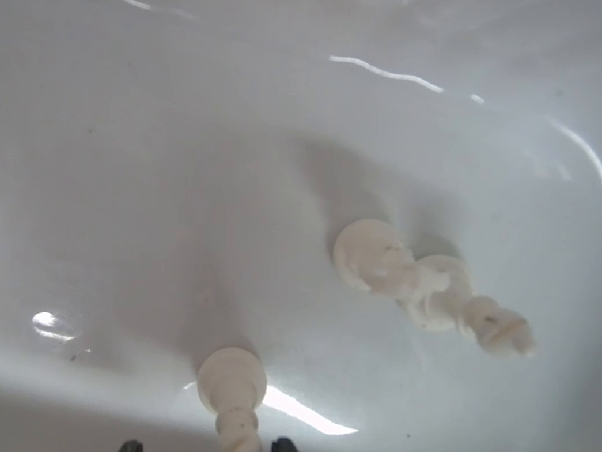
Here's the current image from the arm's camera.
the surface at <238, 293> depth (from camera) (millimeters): 109
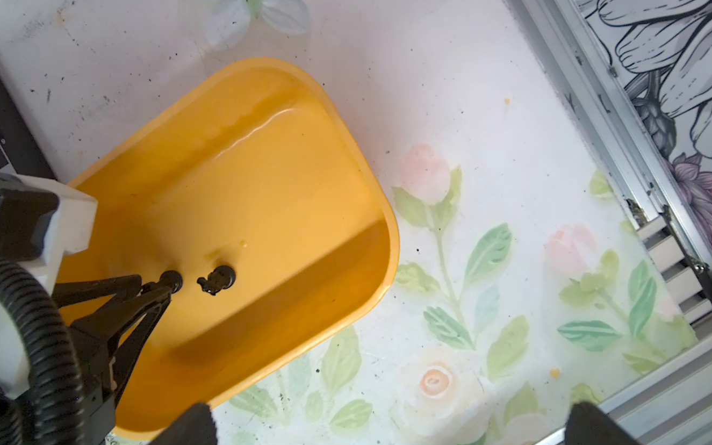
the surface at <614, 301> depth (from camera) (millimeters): 274
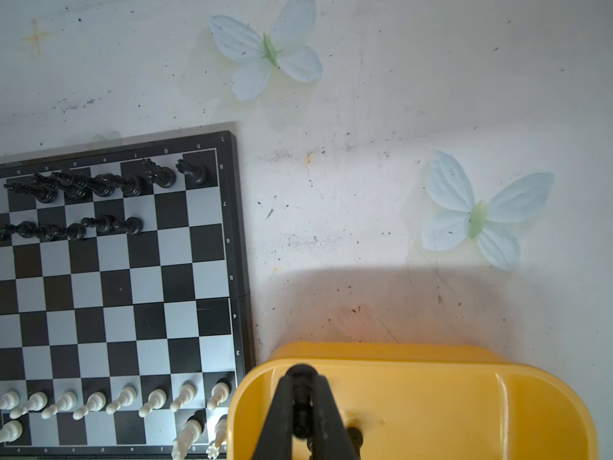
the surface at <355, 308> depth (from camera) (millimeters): 240
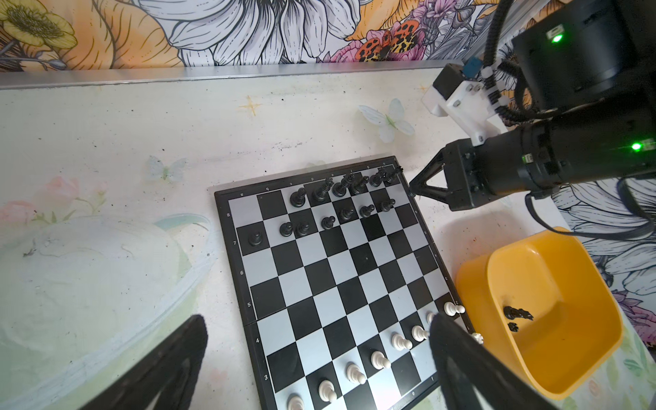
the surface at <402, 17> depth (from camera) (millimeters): 443
